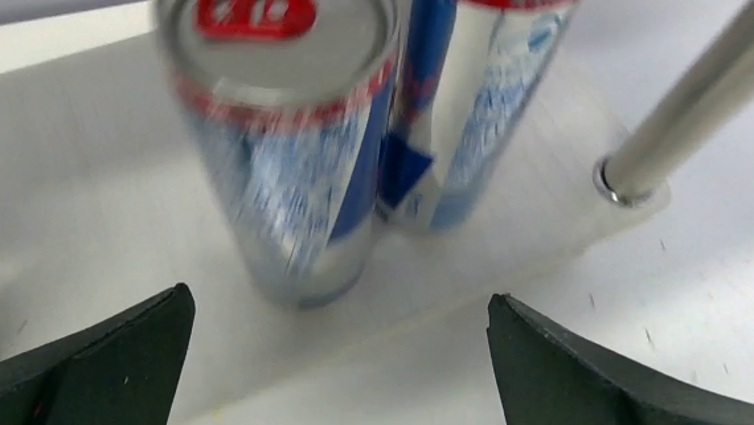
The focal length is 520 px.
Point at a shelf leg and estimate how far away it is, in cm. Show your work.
Location: (700, 93)
Edges: (686, 71), (735, 116)
Apparent size = √((735 − 686)² + (116 − 71)²) = 67 px
True size ≈ 2.4 cm
Distance from the camera = focal length × true size ÷ apparent size = 520 × 2.4 ÷ 67 = 18.6 cm
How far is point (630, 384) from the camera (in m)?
0.08
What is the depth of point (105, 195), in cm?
23.2
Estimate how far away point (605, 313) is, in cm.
29.1
